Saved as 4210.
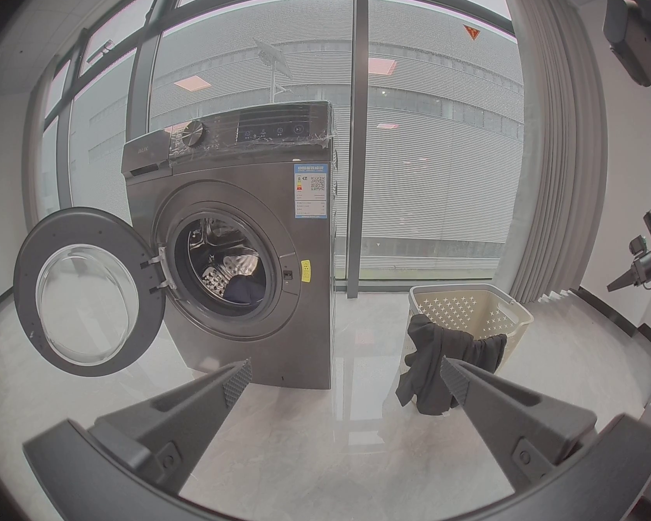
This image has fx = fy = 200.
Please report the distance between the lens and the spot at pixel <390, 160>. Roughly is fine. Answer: 104 centimetres.
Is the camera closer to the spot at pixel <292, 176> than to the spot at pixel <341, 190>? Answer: Yes.
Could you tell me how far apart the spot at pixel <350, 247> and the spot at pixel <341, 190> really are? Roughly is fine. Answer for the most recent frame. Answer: 32 centimetres.
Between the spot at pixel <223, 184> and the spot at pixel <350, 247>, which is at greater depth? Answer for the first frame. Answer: The spot at pixel <350, 247>.
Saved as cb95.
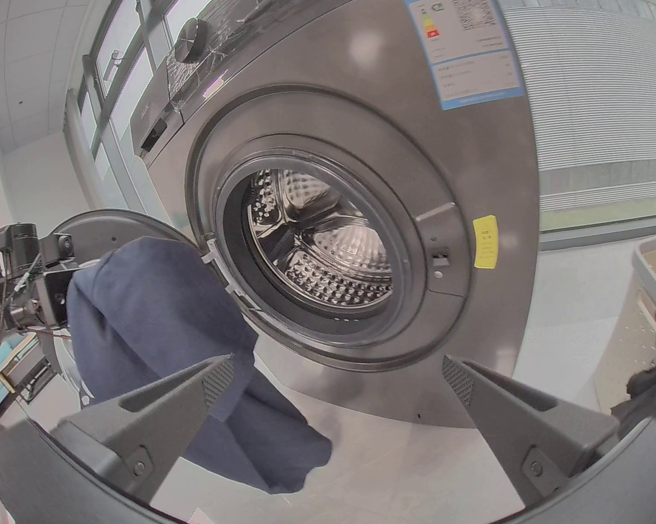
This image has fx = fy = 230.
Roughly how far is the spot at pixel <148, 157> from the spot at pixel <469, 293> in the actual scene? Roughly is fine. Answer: 57 centimetres.
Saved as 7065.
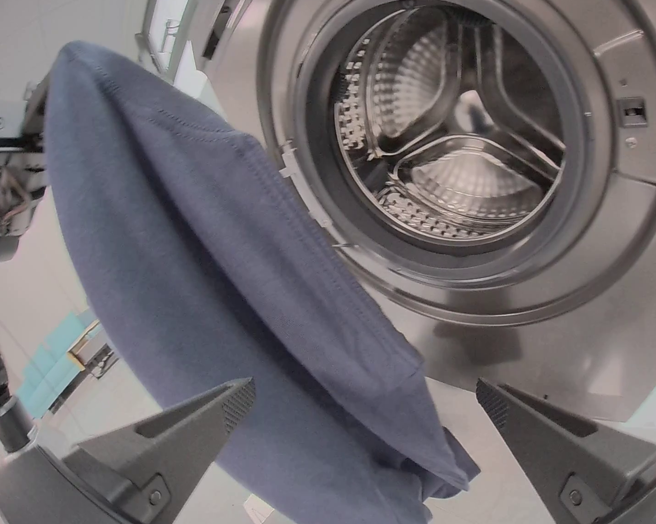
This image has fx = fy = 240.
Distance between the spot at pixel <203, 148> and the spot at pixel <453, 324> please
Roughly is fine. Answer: 34 centimetres.
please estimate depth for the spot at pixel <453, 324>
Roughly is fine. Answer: 30 centimetres.
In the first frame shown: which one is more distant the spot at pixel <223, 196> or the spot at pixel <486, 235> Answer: The spot at pixel <486, 235>.
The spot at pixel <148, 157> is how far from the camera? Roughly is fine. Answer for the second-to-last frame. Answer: 34 centimetres.
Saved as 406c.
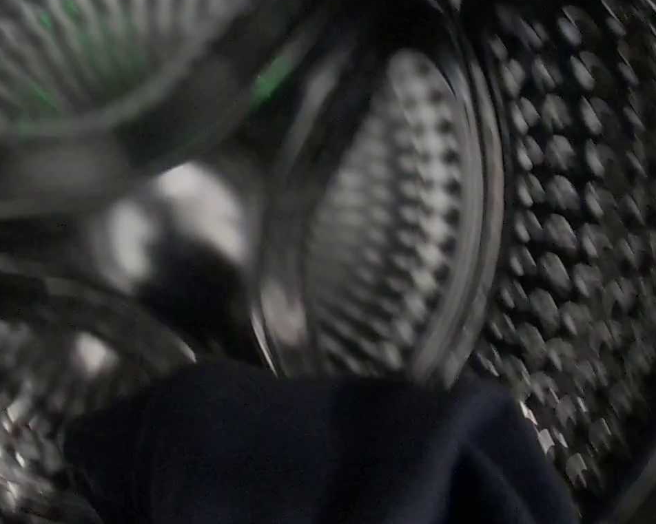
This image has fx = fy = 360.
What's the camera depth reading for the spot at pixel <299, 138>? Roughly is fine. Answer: 20 centimetres.
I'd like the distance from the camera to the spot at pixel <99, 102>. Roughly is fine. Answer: 16 centimetres.
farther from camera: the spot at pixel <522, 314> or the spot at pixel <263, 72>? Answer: The spot at pixel <522, 314>.
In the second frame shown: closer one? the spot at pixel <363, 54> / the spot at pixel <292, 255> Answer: The spot at pixel <363, 54>.
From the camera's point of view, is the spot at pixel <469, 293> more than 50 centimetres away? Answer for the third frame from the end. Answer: No.
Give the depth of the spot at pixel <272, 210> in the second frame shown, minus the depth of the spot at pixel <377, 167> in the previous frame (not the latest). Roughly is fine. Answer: 12 centimetres.
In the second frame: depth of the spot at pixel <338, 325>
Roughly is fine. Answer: 40 centimetres.
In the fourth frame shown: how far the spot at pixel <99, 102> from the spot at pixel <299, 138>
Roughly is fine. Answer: 11 centimetres.
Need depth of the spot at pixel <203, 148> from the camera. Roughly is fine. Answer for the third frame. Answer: 11 centimetres.
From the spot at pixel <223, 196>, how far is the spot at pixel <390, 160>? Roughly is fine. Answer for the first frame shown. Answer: 96 centimetres.
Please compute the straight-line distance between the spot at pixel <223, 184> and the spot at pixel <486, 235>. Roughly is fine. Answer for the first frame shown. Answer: 154 centimetres.
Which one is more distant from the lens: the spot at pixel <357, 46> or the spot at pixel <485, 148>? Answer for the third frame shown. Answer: The spot at pixel <485, 148>.
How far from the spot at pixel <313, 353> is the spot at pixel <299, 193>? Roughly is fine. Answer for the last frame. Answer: 11 centimetres.
